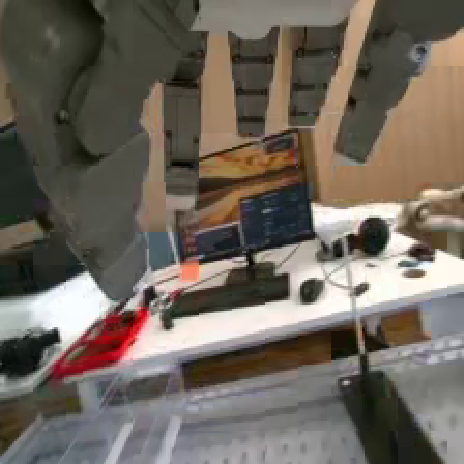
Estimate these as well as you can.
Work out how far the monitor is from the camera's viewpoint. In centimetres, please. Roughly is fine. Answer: approximately 110 cm
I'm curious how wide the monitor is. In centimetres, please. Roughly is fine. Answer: approximately 44 cm
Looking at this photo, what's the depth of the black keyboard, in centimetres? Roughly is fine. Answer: approximately 97 cm
